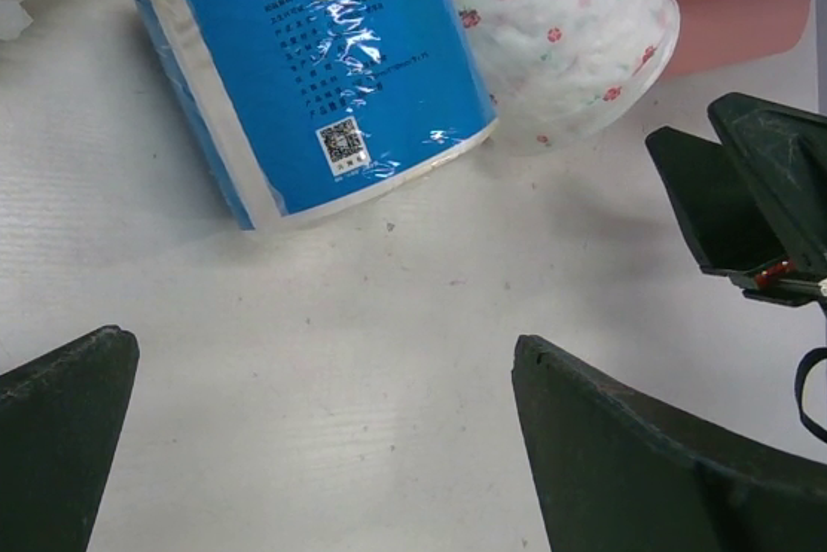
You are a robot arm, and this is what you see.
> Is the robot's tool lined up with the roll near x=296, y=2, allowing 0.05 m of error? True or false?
true
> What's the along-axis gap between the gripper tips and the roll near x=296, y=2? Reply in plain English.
The approach-axis offset between the TCP and the roll near x=296, y=2 is 0.104 m.
